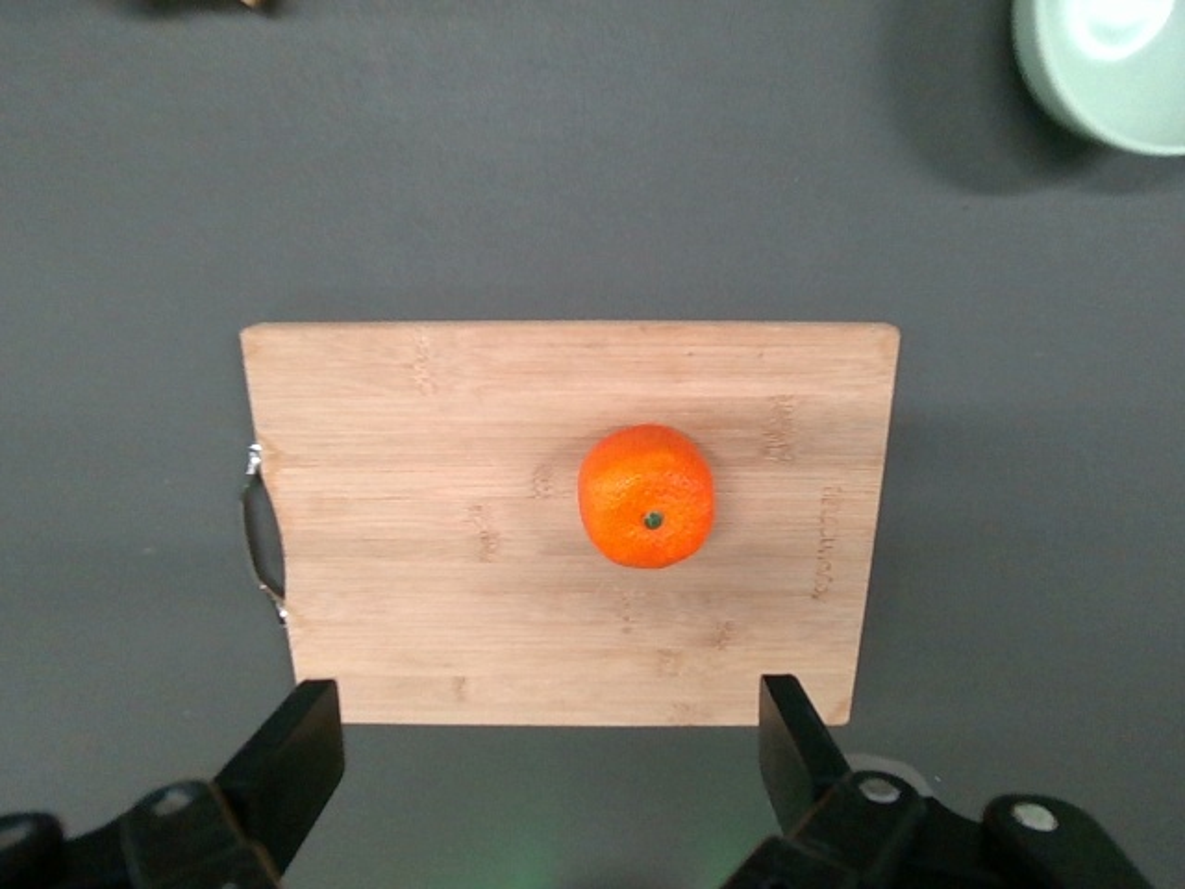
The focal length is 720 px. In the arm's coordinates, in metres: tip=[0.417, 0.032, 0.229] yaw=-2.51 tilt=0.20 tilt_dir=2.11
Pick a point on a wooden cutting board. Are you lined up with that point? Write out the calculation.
Wooden cutting board: pixel (454, 593)
Going straight down, the gripper lands at: (582, 471)
Offset right in the image ≈ -0.076 m
Offset up in the image ≈ -0.083 m
Image right, in the arm's axes = (cos(yaw), sin(yaw)) = (cos(-2.51), sin(-2.51)) = (-0.807, -0.590)
Image up, in the arm's axes = (-sin(yaw), cos(yaw)) = (0.590, -0.807)
Move = offset right × image right + offset up × image up = -0.076 × (-0.807, -0.590) + (-0.083) × (0.590, -0.807) = (0.012, 0.112) m
New position = tip + move = (0.417, 0.032) + (0.012, 0.112) = (0.429, 0.144) m
Length of the move = √(0.012² + 0.112²) = 0.113 m
Lined up (within 0.02 m)? 0.113 ≥ 0.02, so no
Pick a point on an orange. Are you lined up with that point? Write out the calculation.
Orange: pixel (643, 486)
Going straight down, the gripper lands at: (582, 471)
Offset right in the image ≈ 0.028 m
Offset up in the image ≈ 0.001 m
Image right, in the arm's axes = (cos(yaw), sin(yaw)) = (cos(-2.51), sin(-2.51)) = (-0.807, -0.590)
Image up, in the arm's axes = (-sin(yaw), cos(yaw)) = (0.590, -0.807)
Move = offset right × image right + offset up × image up = 0.028 × (-0.807, -0.590) + 0.001 × (0.590, -0.807) = (-0.022, -0.017) m
New position = tip + move = (0.417, 0.032) + (-0.022, -0.017) = (0.395, 0.015) m
Length of the move = √((-0.022)² + (-0.017)²) = 0.028 m
Lined up (within 0.02 m)? 0.028 ≥ 0.02, so no
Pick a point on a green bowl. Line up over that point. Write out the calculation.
Green bowl: pixel (1100, 60)
Going straight down, the gripper lands at: (582, 471)
Offset right in the image ≈ 0.235 m
Offset up in the image ≈ 0.180 m
Image right, in the arm's axes = (cos(yaw), sin(yaw)) = (cos(-2.51), sin(-2.51)) = (-0.807, -0.590)
Image up, in the arm's axes = (-sin(yaw), cos(yaw)) = (0.590, -0.807)
Move = offset right × image right + offset up × image up = 0.235 × (-0.807, -0.590) + 0.180 × (0.590, -0.807) = (-0.083, -0.284) m
New position = tip + move = (0.417, 0.032) + (-0.083, -0.284) = (0.334, -0.252) m
Length of the move = √((-0.083)² + (-0.284)²) = 0.296 m
Lined up before moving (within 0.02 m)? 0.296 ≥ 0.02, so no
